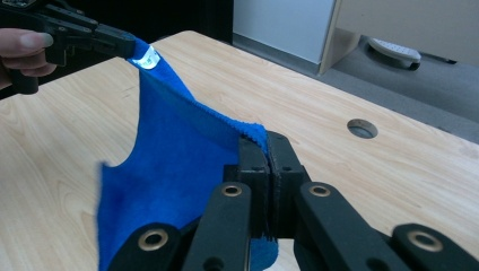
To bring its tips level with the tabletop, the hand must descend 8 inches.
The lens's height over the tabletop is 11 inches.
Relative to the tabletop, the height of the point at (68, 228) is 0 inches.
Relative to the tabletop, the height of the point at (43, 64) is 6 inches.
